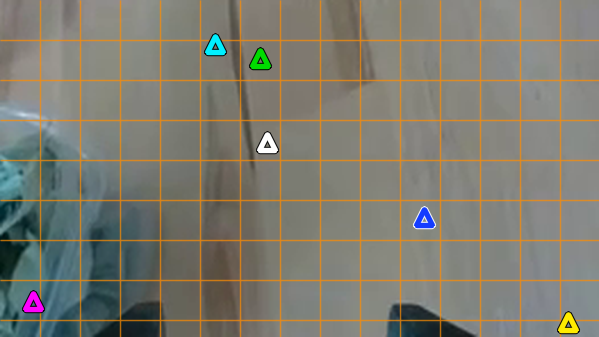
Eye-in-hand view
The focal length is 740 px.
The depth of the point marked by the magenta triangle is one hundred ninety-four millimetres.
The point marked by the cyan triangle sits two hundred fifty-six millimetres from the camera.
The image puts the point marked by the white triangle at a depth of two hundred twenty-nine millimetres.
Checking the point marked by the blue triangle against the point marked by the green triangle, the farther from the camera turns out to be the point marked by the green triangle.
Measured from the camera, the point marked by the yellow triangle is one hundred sixty-eight millimetres away.
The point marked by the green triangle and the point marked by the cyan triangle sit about twenty-two millimetres from each other.
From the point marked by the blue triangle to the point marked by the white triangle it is fifty-eight millimetres.
